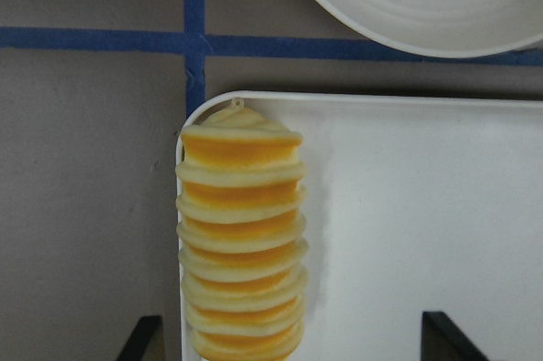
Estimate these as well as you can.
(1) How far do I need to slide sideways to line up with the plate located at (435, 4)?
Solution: 7.2 centimeters right
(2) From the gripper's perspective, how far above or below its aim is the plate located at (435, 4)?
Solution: 13.1 centimeters up
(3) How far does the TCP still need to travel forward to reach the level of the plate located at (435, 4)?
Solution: 5.6 centimeters
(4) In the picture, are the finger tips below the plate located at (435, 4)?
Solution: yes
